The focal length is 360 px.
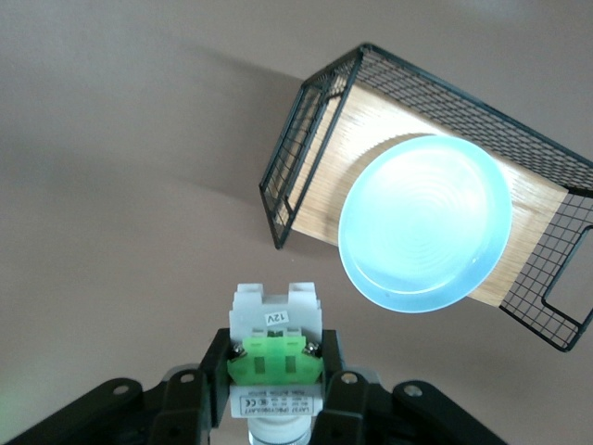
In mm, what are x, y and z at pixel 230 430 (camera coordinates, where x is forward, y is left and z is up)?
(611, 119, -350)

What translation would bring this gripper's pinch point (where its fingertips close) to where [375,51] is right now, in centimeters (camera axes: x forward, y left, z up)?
(7.2, -6.1, 17.8)

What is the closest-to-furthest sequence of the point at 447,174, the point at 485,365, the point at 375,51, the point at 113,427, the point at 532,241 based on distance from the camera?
1. the point at 113,427
2. the point at 375,51
3. the point at 447,174
4. the point at 532,241
5. the point at 485,365

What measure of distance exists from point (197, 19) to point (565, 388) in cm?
88.9

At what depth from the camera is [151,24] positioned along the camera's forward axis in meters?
0.43

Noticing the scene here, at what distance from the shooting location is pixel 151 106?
454 millimetres

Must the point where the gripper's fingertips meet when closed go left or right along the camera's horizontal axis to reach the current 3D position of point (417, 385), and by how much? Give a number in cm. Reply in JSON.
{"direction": "right", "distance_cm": 4.6}

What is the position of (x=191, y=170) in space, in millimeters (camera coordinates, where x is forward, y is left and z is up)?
(482, 145, 76)

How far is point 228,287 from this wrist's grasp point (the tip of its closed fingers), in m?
0.39

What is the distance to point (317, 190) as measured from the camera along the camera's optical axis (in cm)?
35.3

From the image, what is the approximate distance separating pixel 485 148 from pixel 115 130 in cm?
43.7

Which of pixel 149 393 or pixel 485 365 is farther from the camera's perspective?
pixel 485 365

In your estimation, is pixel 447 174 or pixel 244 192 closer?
pixel 447 174

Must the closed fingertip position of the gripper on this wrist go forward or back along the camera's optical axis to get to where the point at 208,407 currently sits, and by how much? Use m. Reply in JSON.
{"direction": "back", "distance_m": 0.050}

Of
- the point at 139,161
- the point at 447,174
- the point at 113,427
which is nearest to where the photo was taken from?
the point at 113,427

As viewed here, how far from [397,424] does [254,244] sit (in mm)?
430

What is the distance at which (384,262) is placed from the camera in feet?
1.24

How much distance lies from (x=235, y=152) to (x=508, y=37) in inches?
15.93

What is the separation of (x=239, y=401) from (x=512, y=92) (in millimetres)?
560

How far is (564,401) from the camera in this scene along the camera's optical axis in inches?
27.44

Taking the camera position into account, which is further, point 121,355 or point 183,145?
point 121,355

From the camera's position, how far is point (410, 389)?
108mm

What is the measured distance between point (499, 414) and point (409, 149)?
62.1cm

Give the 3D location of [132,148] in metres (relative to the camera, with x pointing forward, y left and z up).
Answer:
(0.465, 0.217, 0.101)

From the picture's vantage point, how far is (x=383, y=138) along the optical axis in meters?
0.35

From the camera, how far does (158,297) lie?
526mm

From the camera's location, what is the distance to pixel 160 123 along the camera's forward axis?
0.46 m
